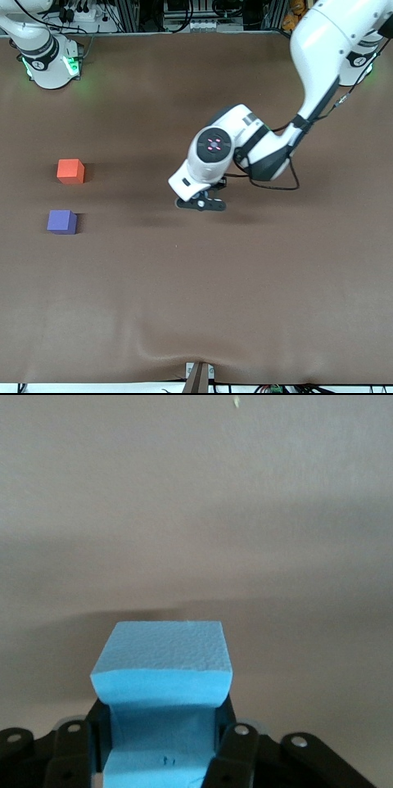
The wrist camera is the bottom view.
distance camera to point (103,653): 0.14 meters
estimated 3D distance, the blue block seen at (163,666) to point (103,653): 0.03 meters
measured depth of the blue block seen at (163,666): 0.13 meters
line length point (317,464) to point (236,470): 0.05 meters
